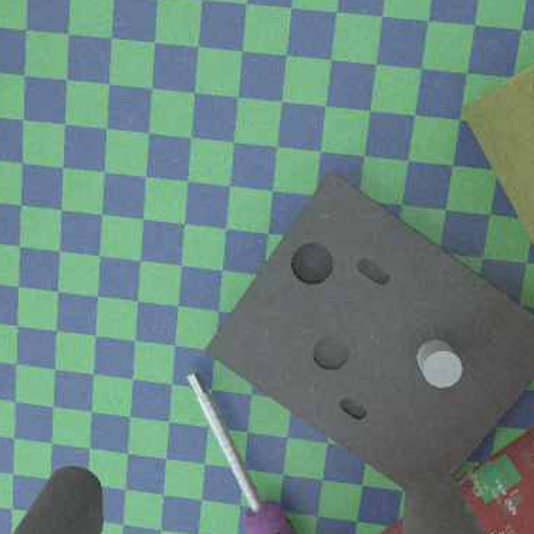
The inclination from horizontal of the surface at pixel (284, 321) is 0°.
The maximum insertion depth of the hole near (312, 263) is 1 cm.
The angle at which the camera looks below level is 80°.
